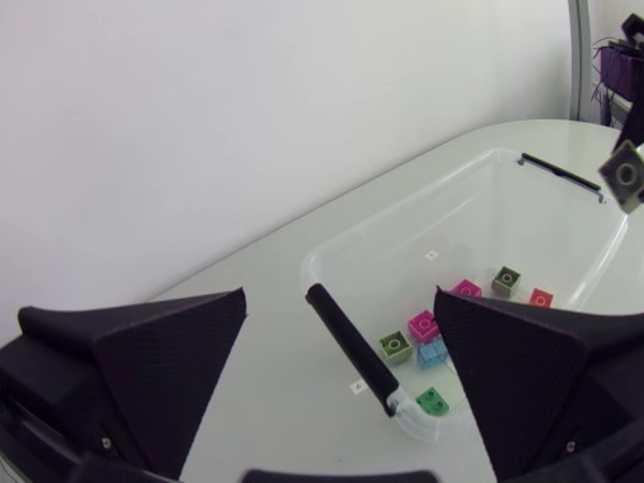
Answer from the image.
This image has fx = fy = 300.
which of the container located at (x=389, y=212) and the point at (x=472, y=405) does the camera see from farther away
container located at (x=389, y=212)
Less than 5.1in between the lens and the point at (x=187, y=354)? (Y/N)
Y
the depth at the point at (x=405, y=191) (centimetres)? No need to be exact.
60
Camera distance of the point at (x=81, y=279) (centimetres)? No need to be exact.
48
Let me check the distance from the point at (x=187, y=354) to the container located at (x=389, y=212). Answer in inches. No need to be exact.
9
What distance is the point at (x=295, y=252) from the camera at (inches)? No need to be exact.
22
